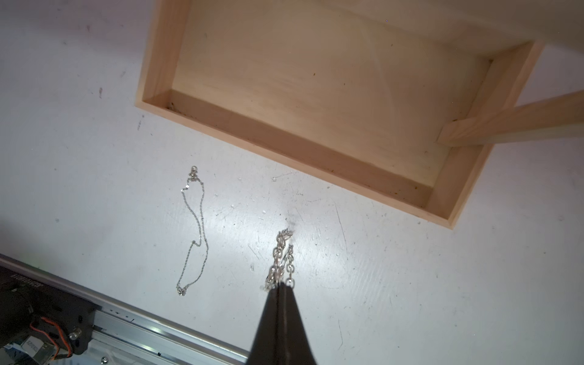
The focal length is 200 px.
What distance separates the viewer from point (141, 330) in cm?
27.1

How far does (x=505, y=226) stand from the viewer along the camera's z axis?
205 millimetres

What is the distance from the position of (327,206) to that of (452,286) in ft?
0.515

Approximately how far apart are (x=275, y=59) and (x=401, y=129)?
14.1 centimetres

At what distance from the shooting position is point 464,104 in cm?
19.1

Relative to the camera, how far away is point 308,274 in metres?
0.237

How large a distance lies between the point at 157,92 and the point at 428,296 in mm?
356

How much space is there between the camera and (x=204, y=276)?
0.252 meters

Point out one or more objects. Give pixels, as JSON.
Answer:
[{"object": "necklace", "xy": [277, 249]}]

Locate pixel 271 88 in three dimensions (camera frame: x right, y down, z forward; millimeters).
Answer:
(-11, -90, 211)

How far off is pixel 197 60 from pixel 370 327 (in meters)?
0.339

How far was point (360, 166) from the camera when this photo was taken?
21.0 cm

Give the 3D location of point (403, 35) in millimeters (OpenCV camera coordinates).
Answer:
(113, -128, 191)

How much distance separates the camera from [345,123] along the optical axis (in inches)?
8.17

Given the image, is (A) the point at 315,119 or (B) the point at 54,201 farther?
(B) the point at 54,201

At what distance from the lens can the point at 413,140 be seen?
0.201 meters

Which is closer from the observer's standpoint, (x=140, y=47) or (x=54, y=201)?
(x=140, y=47)

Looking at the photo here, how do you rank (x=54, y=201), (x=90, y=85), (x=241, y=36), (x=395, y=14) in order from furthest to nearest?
1. (x=54, y=201)
2. (x=90, y=85)
3. (x=241, y=36)
4. (x=395, y=14)
